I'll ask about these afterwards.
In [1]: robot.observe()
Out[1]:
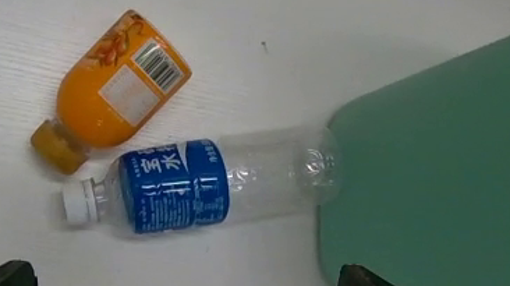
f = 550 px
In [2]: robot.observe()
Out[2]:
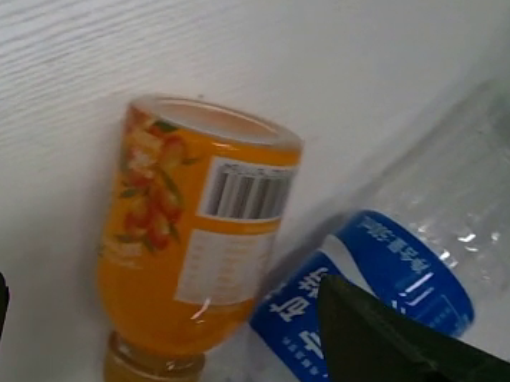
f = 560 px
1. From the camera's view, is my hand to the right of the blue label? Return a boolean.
false
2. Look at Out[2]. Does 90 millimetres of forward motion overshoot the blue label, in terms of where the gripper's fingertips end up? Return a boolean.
true
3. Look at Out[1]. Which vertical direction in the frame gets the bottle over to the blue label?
down
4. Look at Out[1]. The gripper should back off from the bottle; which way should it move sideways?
right
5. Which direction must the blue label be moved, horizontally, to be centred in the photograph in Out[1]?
right
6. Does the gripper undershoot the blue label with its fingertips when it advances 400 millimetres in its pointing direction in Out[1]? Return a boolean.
false
